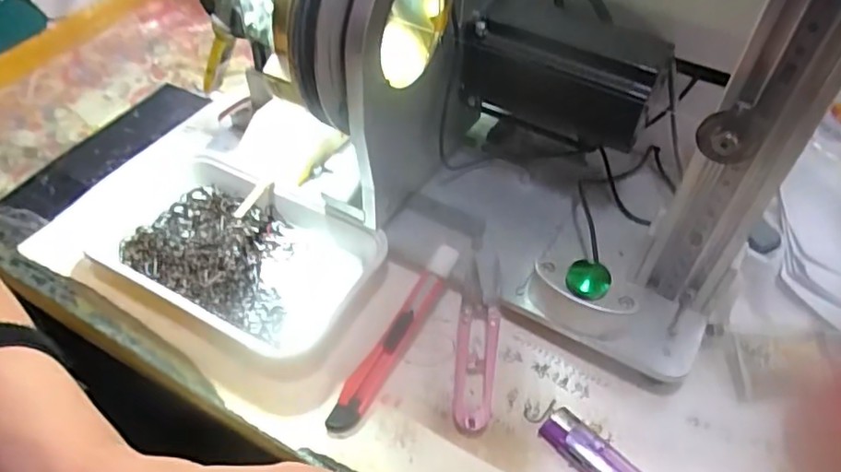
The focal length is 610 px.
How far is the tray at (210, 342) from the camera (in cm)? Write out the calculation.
Edge pixels: (88, 203), (356, 320)
True size ≈ 18.6 cm
Size in the image = √((356 − 88)² + (320 − 203)²) = 292 px
Distance = focal length × true size / size in the image = 610 × 18.6 / 292 = 38.9 cm
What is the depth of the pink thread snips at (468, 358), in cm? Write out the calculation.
Edge pixels: (484, 252), (469, 433)
True size ≈ 10.2 cm
Size in the image = √((484 − 469)² + (433 − 252)²) = 182 px
Distance = focal length × true size / size in the image = 610 × 10.2 / 182 = 34.2 cm
